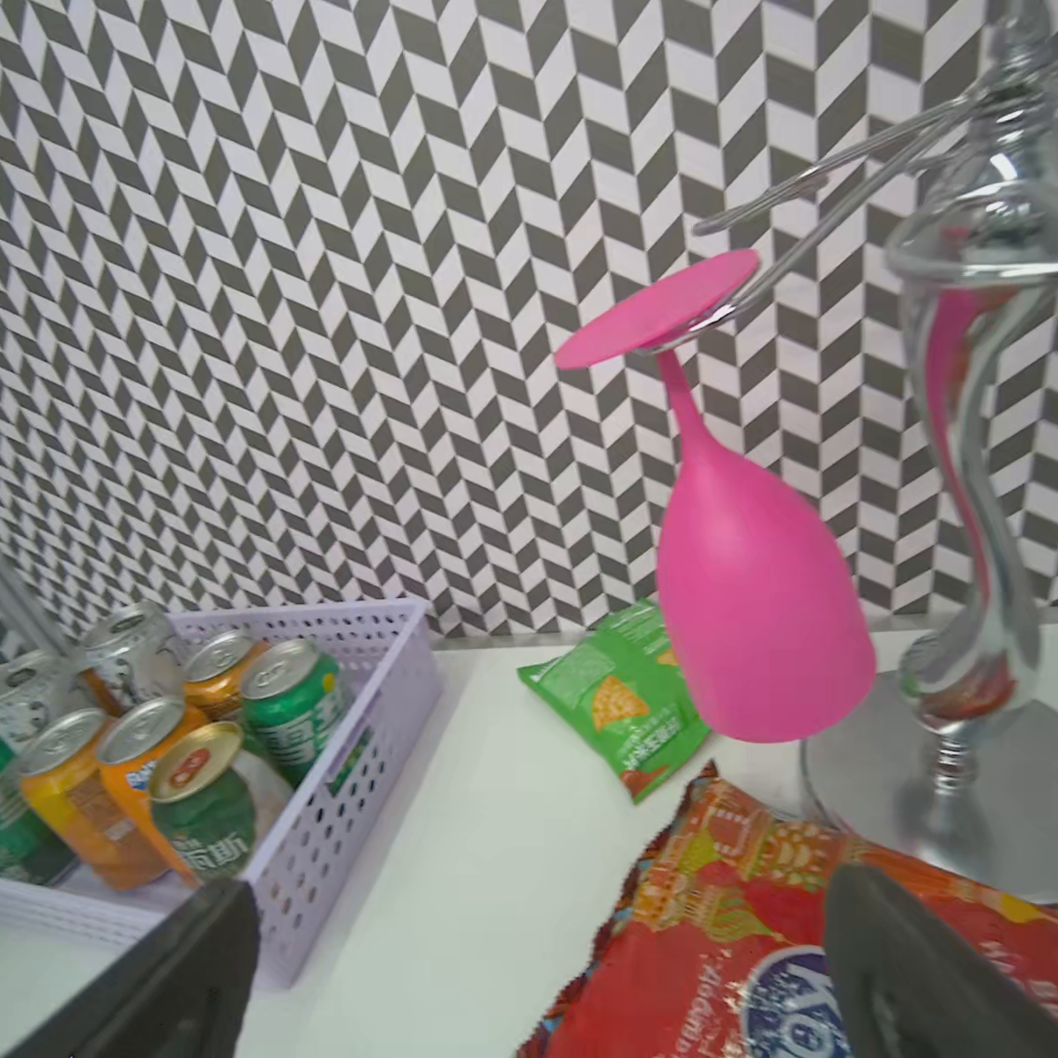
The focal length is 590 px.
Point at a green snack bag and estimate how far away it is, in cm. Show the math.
Position in the image: (614, 689)
Edges: (586, 639), (688, 758)
Span in the image = sqrt((688 - 586)**2 + (758 - 639)**2) = 157 px
Real span ~ 10.8 cm
Distance from the camera = focal length * real span / span in the image = 590 * 10.8 / 157 = 40.6 cm
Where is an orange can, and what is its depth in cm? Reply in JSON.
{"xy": [63, 787], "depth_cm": 36.4}
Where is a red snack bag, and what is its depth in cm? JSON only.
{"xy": [703, 979], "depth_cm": 24.6}
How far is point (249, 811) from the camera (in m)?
0.328
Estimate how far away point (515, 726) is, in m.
0.447
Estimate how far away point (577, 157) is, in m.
0.349
